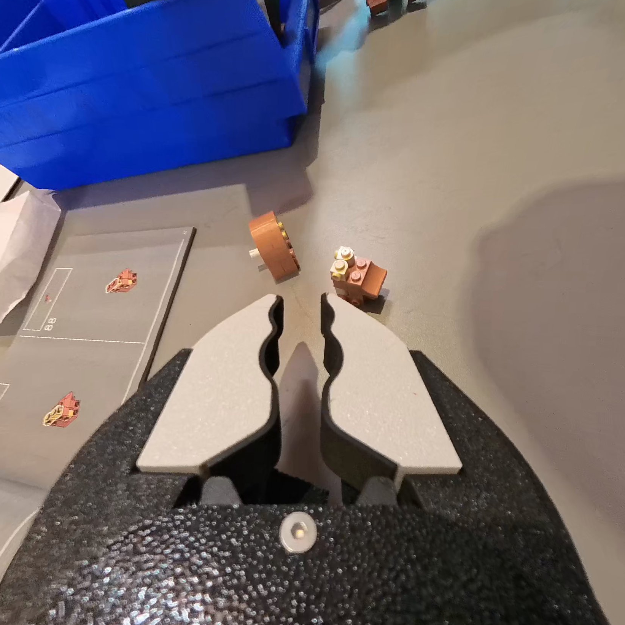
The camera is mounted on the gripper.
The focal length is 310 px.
Need to know the nearer one: the grey table at (452, 116) or the round brown brick assembly at (272, 247). Tell me briefly. I'd say the round brown brick assembly.
Tell me how far it is between the grey table at (452, 116) and the blue bin at (116, 89). Tell me briefly. ~23.1 cm
Find the distance between the open instruction booklet at (96, 334) and the camera. Tell me briefly. That's 20.5 cm.
From where this photo was taken, how far away is the spot at (431, 447)? Tell me briefly. I'd say 6.6 cm.
Tell me if the blue bin at (116, 89) is nearer to the camera than 8.4 cm. True or false? False.
Which sits in front relative to the camera, the spot at (151, 477) or the spot at (576, 116)? Tell me briefly. The spot at (151, 477), it seems.
